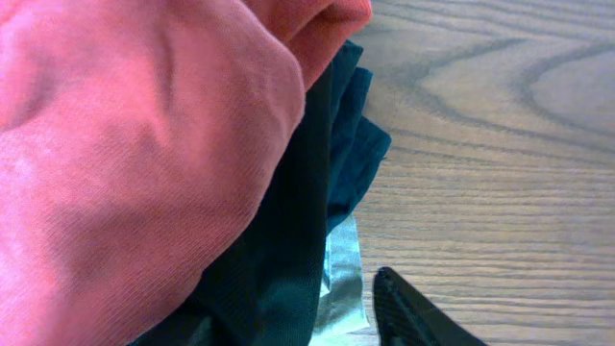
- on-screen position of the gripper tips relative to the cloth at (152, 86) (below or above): Below
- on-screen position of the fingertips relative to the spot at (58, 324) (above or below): Above
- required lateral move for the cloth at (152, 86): Left
